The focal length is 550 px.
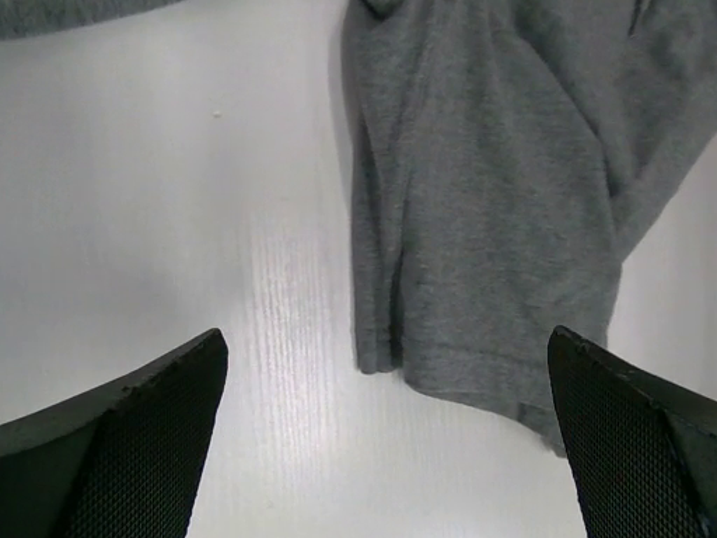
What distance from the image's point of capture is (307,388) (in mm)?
244

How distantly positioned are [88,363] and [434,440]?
0.166m

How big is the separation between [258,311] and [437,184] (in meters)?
0.101

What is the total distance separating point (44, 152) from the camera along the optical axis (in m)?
0.191

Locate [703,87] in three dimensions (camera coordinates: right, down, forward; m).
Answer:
(0.223, -0.117, 0.340)

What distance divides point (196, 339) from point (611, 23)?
1.019ft

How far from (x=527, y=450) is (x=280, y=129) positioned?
0.223m

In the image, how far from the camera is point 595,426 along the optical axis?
0.112 metres

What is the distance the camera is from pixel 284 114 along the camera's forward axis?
0.232 meters

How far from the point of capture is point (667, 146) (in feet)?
1.051

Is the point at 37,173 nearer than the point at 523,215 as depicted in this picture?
Yes

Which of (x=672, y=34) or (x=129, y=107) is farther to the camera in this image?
(x=672, y=34)

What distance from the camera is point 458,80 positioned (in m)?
0.249

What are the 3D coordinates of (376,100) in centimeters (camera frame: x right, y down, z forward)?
(0.7, -7.1, 23.0)

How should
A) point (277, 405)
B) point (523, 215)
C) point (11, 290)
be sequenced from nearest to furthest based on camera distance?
point (11, 290)
point (277, 405)
point (523, 215)

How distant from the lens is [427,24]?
23.4 centimetres

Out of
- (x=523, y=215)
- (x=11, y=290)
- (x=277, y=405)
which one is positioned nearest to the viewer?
(x=11, y=290)

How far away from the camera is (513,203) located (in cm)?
28.4

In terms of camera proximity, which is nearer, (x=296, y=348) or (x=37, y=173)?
(x=37, y=173)

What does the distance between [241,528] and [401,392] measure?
0.304ft

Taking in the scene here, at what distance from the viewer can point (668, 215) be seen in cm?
37.0

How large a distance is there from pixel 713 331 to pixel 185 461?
42.4cm

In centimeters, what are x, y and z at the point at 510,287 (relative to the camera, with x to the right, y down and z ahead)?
(7.9, 1.0, 28.1)
